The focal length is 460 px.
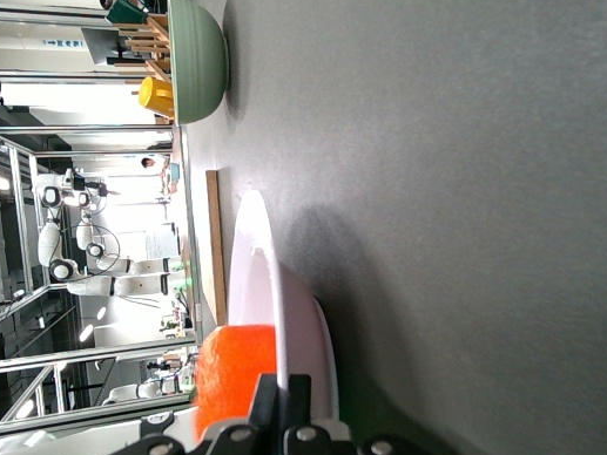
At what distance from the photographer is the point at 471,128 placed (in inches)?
4.43

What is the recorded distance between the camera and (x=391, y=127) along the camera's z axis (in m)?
0.151

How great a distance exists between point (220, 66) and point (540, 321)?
0.446 metres

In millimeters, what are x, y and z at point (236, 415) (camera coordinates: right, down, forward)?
(-28, 78, 183)

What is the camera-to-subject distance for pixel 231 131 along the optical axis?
0.492m

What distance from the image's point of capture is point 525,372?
0.325 ft

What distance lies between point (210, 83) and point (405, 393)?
40.4 centimetres

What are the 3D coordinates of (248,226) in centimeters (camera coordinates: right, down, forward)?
(-3.0, 0.0, 24.8)

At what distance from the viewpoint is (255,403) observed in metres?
0.136

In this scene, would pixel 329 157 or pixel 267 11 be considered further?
pixel 267 11

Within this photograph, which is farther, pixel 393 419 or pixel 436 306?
pixel 393 419

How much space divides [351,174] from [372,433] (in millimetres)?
107

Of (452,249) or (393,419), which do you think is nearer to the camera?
(452,249)

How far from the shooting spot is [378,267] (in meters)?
0.168

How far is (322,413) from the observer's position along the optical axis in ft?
0.542

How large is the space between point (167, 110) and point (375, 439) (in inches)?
37.72

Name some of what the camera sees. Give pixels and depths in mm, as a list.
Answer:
- orange (234, 369): 196 mm

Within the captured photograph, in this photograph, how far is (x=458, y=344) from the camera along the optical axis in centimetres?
12.3
